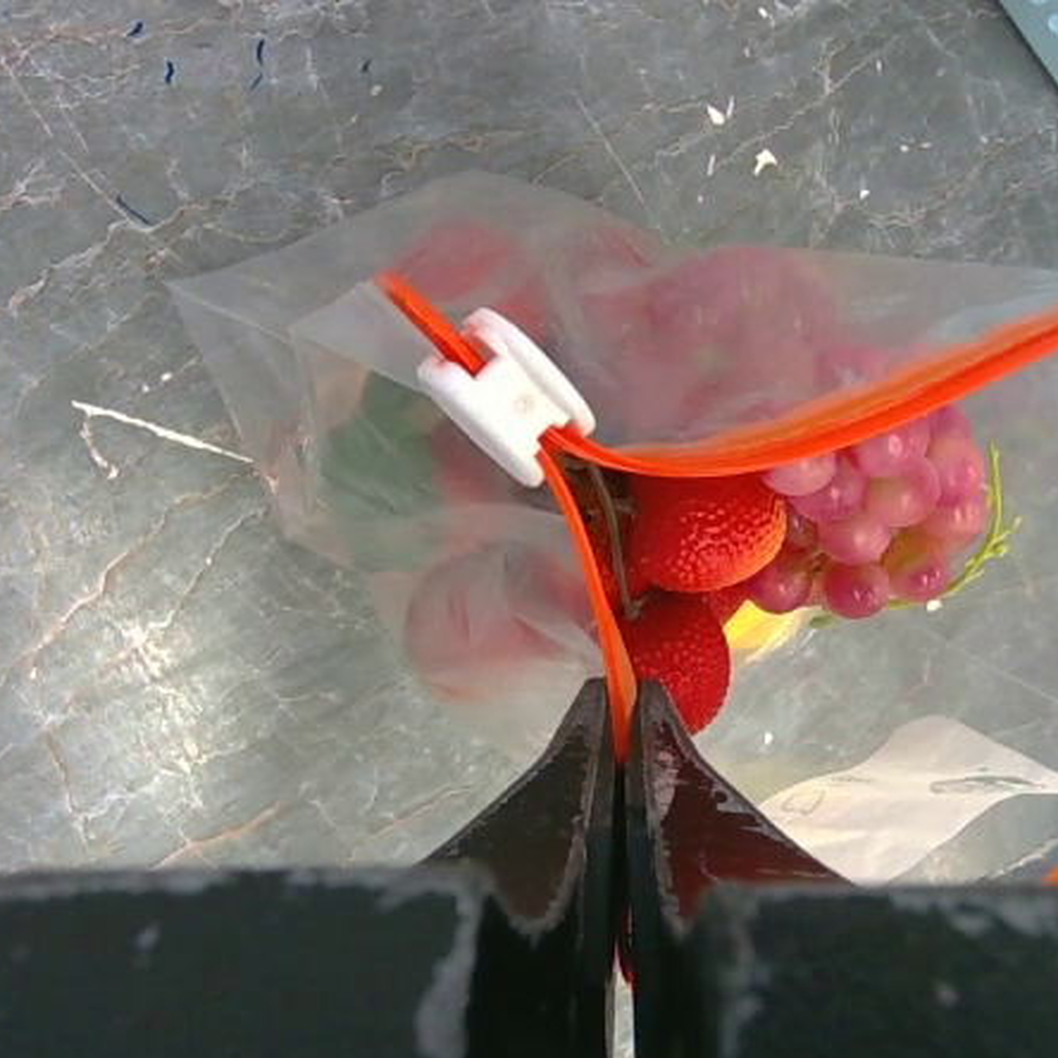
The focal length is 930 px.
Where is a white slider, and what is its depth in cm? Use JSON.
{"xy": [518, 399], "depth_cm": 16.4}
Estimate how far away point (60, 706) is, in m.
0.30
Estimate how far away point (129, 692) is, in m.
0.30
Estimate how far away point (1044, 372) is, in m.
0.42
